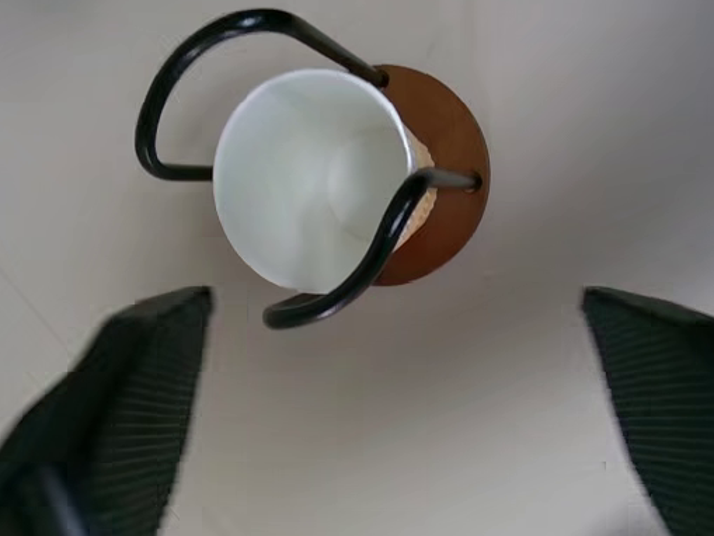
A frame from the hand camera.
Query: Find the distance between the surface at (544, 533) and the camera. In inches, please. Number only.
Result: 10.6
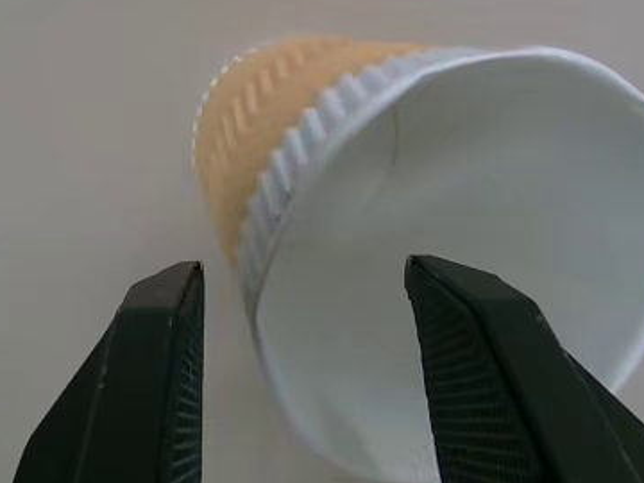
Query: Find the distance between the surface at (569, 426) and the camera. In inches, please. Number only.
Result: 2.6
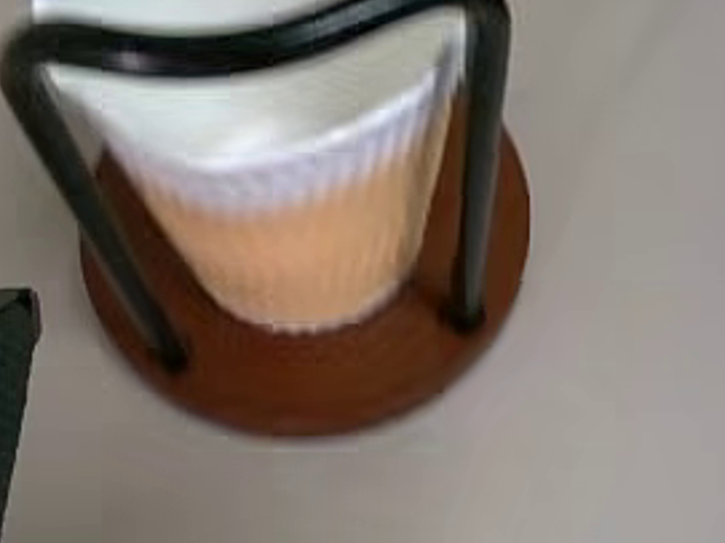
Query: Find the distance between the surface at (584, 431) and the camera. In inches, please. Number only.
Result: 8.8
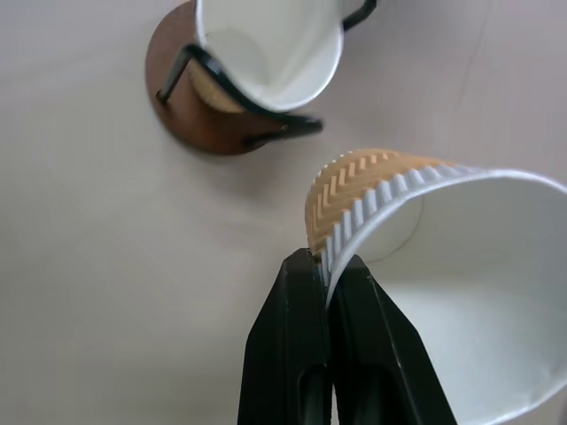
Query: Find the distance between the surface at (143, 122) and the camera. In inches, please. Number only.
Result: 9.0
